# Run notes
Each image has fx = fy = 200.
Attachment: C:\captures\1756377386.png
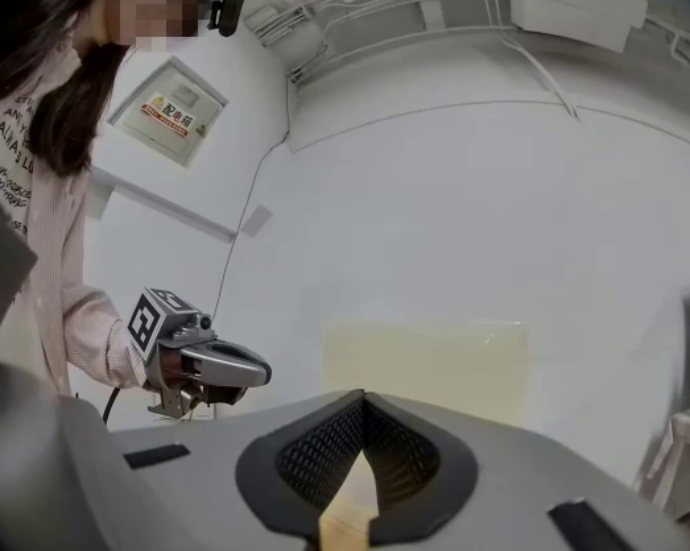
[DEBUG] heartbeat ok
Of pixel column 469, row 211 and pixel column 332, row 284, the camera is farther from pixel column 332, row 284.
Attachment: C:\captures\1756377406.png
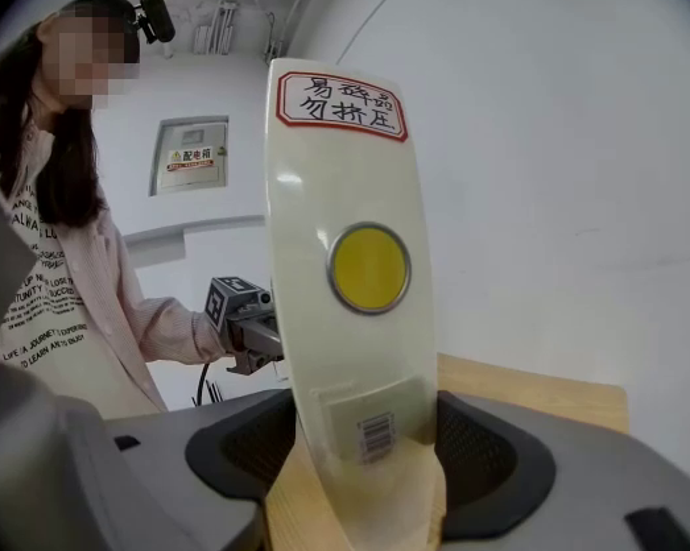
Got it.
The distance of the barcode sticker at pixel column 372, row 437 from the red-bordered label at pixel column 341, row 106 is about 5.3 inches.
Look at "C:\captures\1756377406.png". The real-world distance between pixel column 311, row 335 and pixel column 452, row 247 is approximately 19.5 inches.
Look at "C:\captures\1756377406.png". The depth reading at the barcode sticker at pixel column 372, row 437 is 2.5 inches.
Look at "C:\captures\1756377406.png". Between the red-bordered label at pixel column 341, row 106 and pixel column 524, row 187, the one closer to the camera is the red-bordered label at pixel column 341, row 106.
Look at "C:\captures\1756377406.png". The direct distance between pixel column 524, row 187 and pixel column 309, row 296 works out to 18.4 inches.
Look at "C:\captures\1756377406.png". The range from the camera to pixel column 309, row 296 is 2.9 inches.
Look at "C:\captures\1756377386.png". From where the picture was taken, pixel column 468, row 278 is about 21.9 inches away.
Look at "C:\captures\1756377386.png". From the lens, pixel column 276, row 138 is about 46.0 inches away.
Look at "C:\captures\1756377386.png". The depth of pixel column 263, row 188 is 40.8 inches.
